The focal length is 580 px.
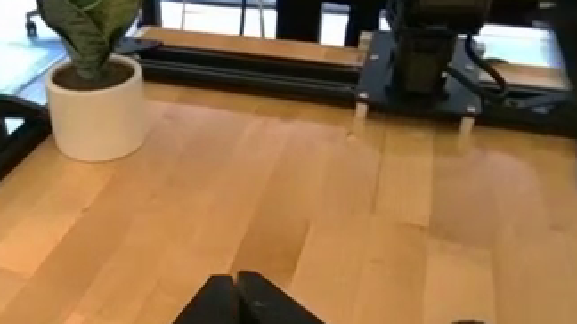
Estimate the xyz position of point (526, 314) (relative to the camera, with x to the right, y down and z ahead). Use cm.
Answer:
(16.0, 10.6, 42.5)

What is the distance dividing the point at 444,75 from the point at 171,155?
30.0cm

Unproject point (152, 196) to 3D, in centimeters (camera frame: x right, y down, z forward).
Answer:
(-12.2, 3.1, 50.4)

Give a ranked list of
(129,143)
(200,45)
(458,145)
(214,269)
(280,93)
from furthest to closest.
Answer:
1. (200,45)
2. (280,93)
3. (458,145)
4. (129,143)
5. (214,269)

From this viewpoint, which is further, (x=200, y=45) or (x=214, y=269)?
(x=200, y=45)

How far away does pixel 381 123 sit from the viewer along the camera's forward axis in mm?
642

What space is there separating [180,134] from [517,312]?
34.7 centimetres

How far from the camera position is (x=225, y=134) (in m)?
0.60

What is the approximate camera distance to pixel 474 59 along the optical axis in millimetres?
708

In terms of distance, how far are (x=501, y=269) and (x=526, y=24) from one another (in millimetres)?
539

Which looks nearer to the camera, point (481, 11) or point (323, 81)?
point (481, 11)

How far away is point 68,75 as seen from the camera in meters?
0.55

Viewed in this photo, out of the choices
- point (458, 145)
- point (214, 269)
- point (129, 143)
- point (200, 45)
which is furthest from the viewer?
point (200, 45)

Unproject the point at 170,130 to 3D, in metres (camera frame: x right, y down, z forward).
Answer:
(-0.127, -0.033, 0.604)

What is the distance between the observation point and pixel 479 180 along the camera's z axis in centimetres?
56.4

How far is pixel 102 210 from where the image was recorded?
48.0 cm

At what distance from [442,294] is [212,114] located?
32.0 centimetres

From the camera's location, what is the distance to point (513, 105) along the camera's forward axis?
645mm

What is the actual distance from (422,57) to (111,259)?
0.38m

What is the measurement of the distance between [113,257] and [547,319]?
0.31 m

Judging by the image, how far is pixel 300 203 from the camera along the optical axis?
513 millimetres

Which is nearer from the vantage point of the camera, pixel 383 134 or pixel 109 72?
pixel 109 72

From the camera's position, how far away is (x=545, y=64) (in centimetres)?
78.4
